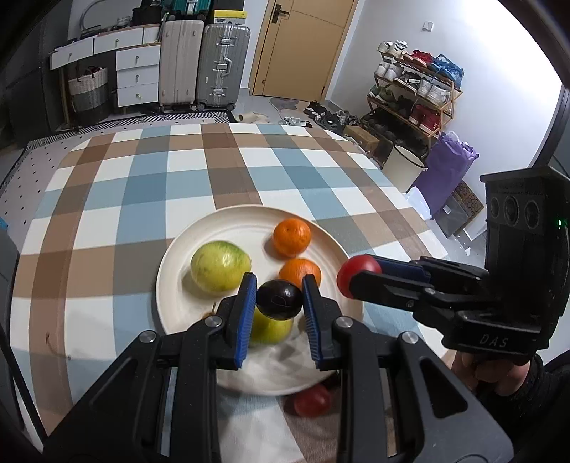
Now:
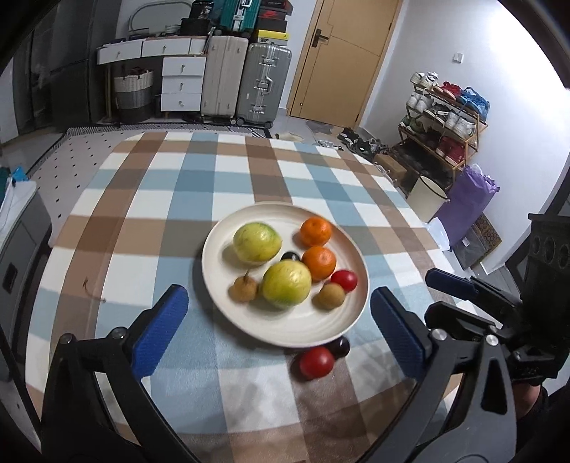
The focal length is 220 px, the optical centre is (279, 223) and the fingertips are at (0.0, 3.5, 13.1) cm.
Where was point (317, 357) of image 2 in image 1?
[311, 397]
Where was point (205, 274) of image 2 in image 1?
[161, 314]
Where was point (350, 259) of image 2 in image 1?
[335, 262]
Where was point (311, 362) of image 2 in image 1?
[306, 403]
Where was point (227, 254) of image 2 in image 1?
[188, 283]
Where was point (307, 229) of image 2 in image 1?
[281, 236]
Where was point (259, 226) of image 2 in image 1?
[220, 248]
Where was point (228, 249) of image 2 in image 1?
[188, 277]
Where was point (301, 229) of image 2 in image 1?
[274, 235]
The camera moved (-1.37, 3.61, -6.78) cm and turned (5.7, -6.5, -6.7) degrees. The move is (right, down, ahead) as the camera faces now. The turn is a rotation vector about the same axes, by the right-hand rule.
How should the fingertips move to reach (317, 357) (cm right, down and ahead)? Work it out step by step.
Match in image 1: (311, 397)
Lens distortion: too large to triangulate
Depth ≈ 20.0 cm
Right of the camera ≈ 4.1 cm
Down from the camera ≈ 14.3 cm
Offset = (right, down, depth) − fingertips = (4.1, 14.3, 20.0) − (0.0, 3.5, 13.1) = (4.1, 10.8, 6.9) cm
Would closing now pinch that exact spot? no
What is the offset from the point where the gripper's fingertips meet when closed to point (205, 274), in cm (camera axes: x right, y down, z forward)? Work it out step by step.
Match in image 1: (161, 314)
Lens distortion: too large to triangulate
Depth ≈ 24.1 cm
Right of the camera ≈ -8.6 cm
Down from the camera ≈ 5.9 cm
Offset = (right, down, depth) − fingertips = (-8.6, 5.9, 24.1) − (0.0, 3.5, 13.1) = (-8.6, 2.4, 11.0) cm
Would closing now pinch that exact spot? no
